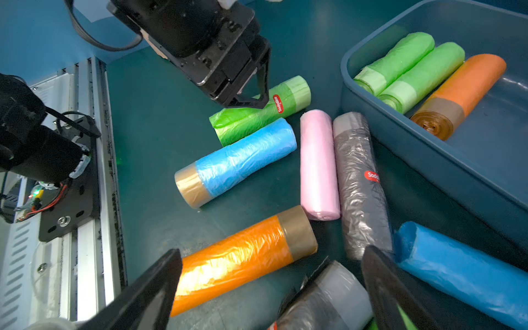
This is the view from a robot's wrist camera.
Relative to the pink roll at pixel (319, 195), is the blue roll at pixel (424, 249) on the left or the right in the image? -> Right.
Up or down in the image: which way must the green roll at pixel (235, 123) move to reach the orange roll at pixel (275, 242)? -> Down.
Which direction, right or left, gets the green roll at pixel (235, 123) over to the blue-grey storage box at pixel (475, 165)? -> Right.
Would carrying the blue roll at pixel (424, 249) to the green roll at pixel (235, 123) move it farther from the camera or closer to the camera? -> Farther.
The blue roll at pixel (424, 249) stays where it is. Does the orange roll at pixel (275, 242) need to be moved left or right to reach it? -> Right.
